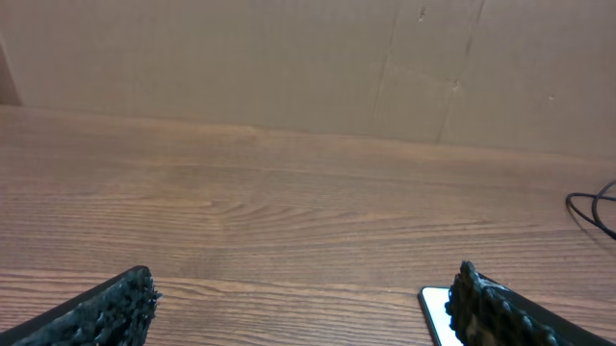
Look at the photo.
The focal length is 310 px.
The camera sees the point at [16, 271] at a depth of 28 centimeters.
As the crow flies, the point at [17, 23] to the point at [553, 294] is 83 centimeters.
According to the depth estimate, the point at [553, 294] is 32 centimeters from the camera.
